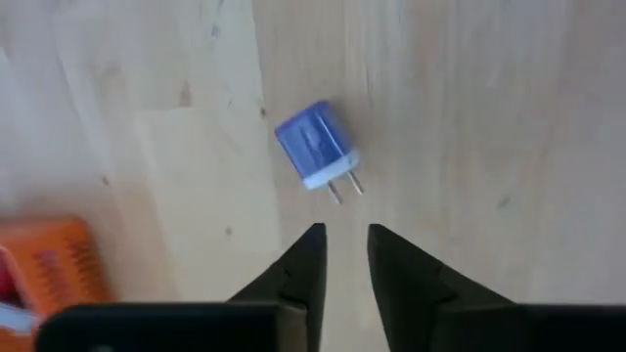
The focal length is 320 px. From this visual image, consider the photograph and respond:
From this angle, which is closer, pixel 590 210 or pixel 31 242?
pixel 590 210

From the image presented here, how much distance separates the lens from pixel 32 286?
200 mm

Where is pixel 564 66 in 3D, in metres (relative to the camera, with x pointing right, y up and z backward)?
(0.104, 0.048, -0.131)

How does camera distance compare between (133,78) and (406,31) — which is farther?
(133,78)

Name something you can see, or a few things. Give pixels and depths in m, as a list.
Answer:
- blue plug adapter [316, 147]: 0.151 m

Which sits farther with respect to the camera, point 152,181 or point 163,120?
point 152,181

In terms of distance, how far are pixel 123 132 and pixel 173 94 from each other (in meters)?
0.052

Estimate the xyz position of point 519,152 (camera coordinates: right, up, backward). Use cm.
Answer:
(9.6, 1.3, -14.8)

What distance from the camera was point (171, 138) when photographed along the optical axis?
200 mm

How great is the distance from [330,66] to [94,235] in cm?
23.5

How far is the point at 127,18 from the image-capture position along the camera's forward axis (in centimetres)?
17.8

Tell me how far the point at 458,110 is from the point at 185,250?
0.203 metres

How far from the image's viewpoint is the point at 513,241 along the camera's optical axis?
0.538ft

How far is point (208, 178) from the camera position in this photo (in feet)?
0.667

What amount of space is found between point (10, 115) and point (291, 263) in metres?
0.279

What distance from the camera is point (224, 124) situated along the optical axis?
186 mm

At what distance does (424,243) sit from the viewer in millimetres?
179

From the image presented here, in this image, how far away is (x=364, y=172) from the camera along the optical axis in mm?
173
